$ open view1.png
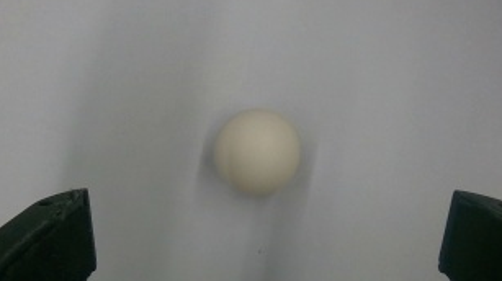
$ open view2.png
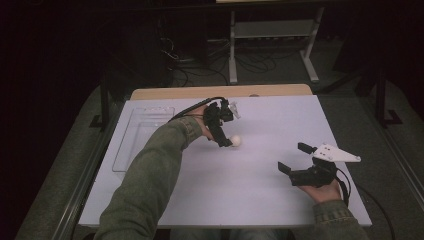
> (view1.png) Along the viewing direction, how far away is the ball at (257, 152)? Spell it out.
fifteen centimetres
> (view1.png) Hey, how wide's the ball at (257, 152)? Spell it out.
four centimetres
